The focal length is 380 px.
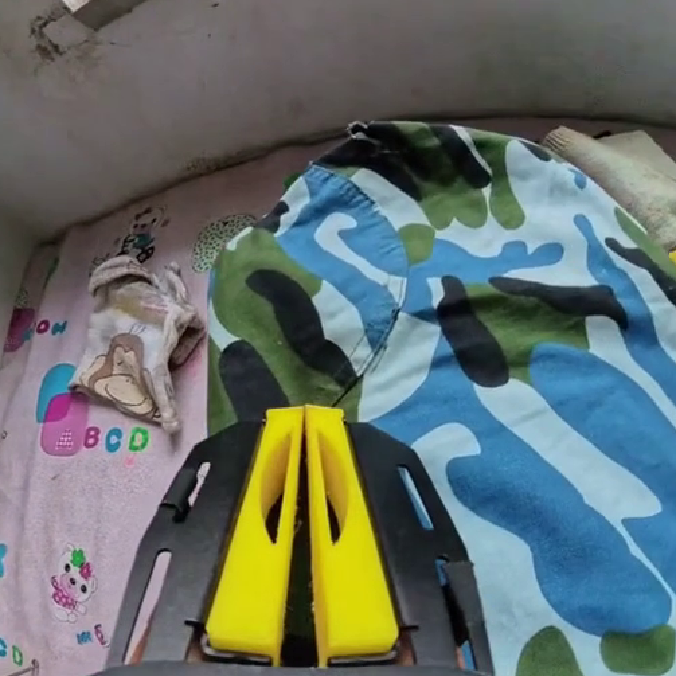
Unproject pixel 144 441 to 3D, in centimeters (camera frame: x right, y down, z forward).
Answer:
(-32.3, 16.4, 56.1)

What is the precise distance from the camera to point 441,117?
730 mm

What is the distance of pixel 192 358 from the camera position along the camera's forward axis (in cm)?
61.4

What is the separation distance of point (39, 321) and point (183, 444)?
0.617 metres

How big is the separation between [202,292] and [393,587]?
67.8 centimetres

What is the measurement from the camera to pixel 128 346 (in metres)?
0.618

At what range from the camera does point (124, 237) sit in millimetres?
829

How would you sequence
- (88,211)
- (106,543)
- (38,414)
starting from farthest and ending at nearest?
(88,211), (38,414), (106,543)

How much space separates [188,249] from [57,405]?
1.427 ft

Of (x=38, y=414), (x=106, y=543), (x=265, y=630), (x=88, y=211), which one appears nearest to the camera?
(x=265, y=630)

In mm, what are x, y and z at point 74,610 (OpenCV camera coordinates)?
(-445, 447, 423)

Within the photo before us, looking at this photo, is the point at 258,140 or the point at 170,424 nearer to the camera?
the point at 170,424

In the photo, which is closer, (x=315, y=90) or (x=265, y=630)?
(x=265, y=630)

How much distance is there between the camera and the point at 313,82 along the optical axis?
0.664m

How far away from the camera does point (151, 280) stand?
2.128 ft

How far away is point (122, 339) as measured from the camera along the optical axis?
2.076 feet

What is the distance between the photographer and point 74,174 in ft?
2.515

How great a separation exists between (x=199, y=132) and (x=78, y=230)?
1.544ft

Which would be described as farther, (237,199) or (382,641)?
(237,199)

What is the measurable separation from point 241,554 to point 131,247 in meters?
0.904

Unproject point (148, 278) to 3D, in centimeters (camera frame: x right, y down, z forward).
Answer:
(-34.4, -12.2, 65.0)

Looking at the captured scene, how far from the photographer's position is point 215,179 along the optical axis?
0.829m

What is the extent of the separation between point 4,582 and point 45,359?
1.726 ft
